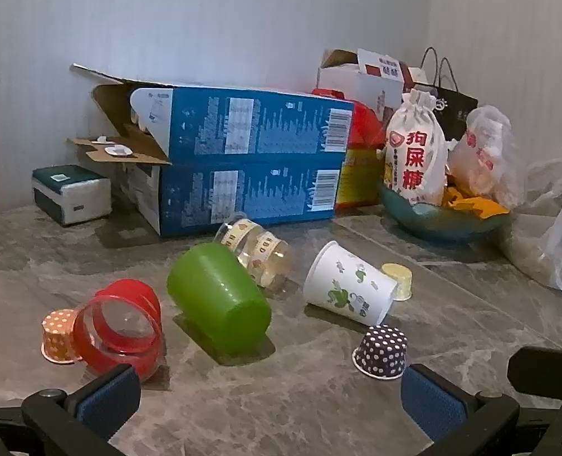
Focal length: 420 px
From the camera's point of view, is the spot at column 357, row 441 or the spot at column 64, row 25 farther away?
the spot at column 64, row 25
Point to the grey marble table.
column 269, row 412
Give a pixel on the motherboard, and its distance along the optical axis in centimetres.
I don't see the motherboard anywhere in the frame.
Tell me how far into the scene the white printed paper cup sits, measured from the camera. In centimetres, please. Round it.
I'd estimate 39 centimeters.
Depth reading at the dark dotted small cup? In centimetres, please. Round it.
Estimated at 32 centimeters.
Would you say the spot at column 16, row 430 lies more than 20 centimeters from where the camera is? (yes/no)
No
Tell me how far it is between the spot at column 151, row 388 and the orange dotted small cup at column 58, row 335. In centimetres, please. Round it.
About 9 centimeters, straight-line.
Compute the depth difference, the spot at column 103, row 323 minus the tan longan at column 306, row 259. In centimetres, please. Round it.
I can't find the tan longan in this picture.
